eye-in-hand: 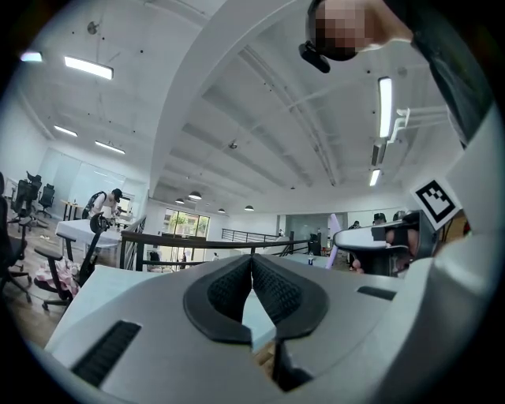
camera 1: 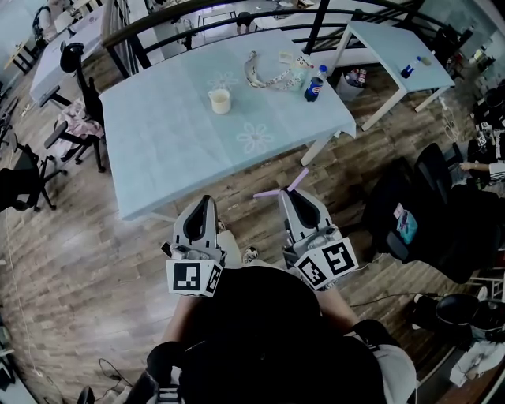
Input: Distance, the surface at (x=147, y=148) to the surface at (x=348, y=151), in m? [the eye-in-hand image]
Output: 6.70 m
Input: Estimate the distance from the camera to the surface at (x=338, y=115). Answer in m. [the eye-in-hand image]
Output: 1.78 m
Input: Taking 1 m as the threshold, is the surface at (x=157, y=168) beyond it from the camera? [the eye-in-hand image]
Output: yes
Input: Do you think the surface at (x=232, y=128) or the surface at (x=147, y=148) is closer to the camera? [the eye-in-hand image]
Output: the surface at (x=232, y=128)
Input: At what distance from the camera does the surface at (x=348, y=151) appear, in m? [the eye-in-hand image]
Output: 2.69 m
